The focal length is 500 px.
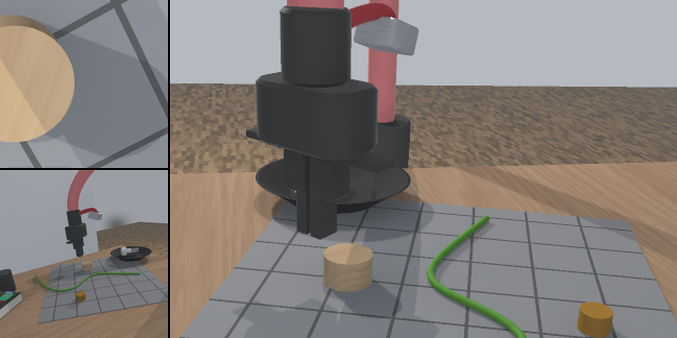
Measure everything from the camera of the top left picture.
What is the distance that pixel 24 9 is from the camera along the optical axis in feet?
0.608

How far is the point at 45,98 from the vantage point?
170mm

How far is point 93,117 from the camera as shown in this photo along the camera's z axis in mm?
202

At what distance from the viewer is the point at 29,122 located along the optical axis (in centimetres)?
17.2
